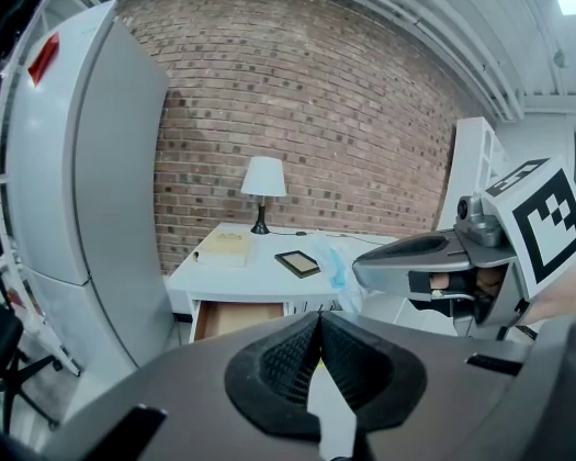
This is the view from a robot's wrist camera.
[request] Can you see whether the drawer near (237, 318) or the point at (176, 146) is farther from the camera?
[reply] point at (176, 146)
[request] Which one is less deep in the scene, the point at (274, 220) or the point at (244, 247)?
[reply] point at (244, 247)
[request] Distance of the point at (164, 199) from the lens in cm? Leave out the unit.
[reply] 85.0
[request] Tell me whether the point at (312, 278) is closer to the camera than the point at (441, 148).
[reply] yes
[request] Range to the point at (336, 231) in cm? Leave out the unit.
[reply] 107.3
